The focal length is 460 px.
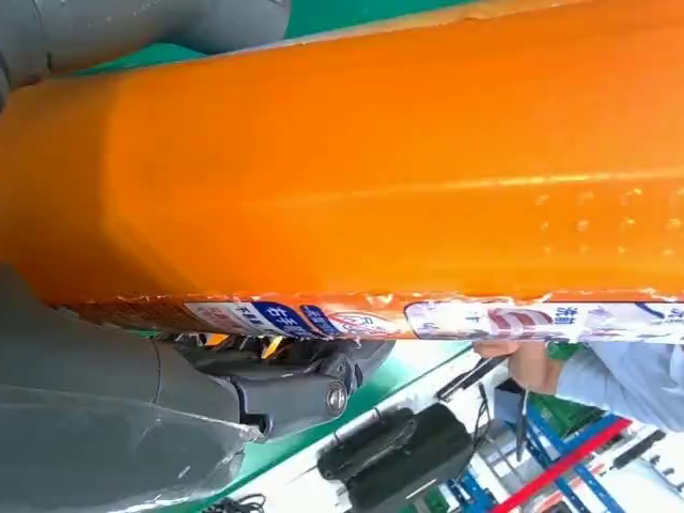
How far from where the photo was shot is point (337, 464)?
769 mm

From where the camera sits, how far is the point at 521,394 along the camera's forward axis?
3.574 ft

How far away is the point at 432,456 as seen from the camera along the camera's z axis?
2.843ft

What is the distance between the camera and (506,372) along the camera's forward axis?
3.492 feet
